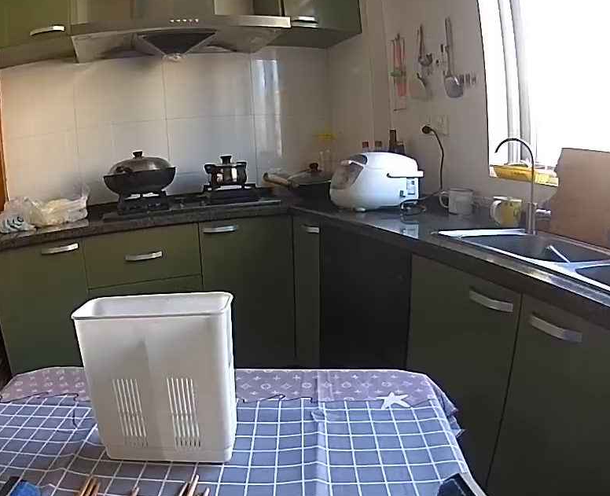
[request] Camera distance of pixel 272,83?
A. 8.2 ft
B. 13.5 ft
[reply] A.
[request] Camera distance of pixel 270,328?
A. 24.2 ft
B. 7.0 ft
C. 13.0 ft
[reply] B.
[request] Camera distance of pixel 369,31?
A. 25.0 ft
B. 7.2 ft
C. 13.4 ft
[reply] B.
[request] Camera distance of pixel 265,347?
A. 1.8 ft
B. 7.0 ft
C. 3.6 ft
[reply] B.
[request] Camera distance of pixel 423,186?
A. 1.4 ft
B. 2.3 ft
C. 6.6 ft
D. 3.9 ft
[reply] C.
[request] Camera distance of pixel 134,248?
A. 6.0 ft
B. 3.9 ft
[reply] A.
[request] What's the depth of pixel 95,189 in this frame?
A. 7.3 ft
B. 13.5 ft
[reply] A.
